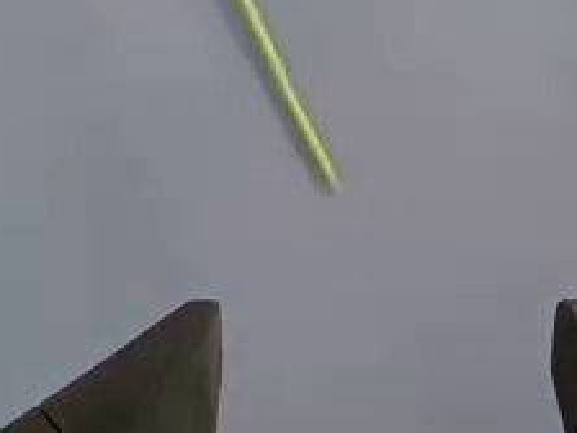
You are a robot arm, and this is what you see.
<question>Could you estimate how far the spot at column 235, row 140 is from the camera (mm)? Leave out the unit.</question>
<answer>289</answer>
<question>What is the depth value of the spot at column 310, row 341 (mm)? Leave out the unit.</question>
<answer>268</answer>
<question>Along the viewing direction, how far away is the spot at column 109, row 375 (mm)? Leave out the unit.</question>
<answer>83</answer>
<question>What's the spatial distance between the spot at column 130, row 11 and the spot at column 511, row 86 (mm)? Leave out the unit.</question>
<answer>140</answer>
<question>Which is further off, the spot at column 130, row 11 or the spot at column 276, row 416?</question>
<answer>spot at column 130, row 11</answer>
